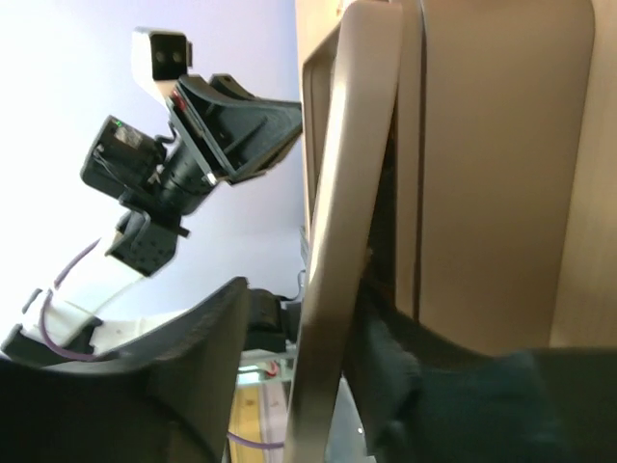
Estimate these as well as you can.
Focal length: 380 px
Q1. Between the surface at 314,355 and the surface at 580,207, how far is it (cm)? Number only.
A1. 8.8

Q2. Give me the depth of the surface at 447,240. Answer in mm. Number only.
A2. 121

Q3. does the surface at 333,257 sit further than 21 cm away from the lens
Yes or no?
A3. No

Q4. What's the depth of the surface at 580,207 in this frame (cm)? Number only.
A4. 10.9

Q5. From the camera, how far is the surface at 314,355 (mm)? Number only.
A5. 109

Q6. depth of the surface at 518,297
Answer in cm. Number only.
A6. 13.1

